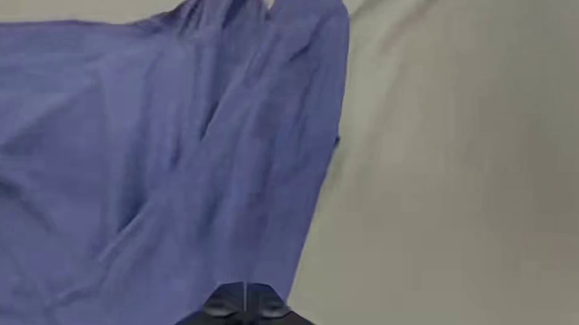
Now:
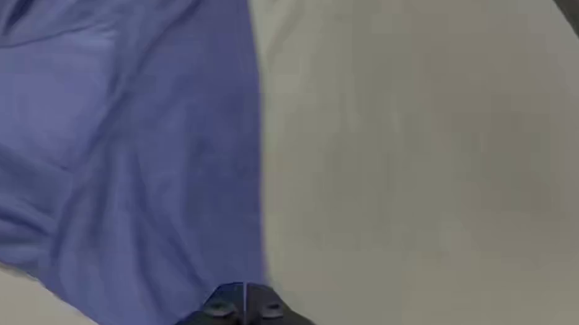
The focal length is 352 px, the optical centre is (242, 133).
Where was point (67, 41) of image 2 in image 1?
[200, 75]
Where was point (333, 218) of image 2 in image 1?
[437, 251]
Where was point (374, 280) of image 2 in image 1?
[465, 305]
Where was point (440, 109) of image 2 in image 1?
[522, 159]
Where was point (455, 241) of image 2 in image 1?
[530, 275]
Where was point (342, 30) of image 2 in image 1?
[442, 82]
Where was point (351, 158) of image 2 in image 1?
[451, 200]
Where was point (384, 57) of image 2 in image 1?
[477, 109]
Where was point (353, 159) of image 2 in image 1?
[453, 201]
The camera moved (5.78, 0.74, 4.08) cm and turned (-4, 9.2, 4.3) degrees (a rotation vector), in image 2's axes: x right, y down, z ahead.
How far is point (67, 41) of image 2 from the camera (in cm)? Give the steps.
Match in image 1: (200, 75)
Lens distortion: too large to triangulate
Estimated depth ≈ 28.6 cm
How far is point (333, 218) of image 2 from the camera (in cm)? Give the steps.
Match in image 1: (437, 251)
Lens distortion: too large to triangulate
Estimated depth ≈ 23.5 cm
